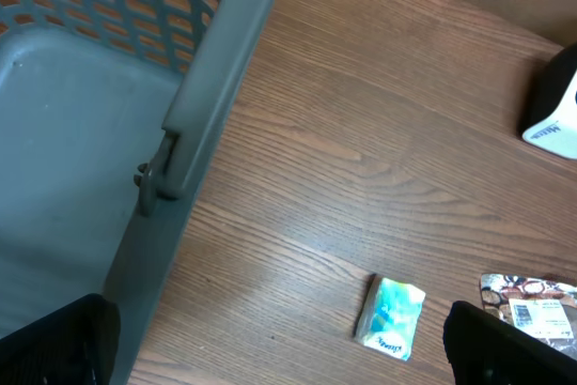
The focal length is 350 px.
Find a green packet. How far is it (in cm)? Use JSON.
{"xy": [391, 310], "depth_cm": 35.2}
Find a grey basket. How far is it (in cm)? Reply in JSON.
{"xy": [68, 74], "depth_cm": 37.9}
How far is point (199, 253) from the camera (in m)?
0.37
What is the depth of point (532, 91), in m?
0.44
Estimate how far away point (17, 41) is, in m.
0.37
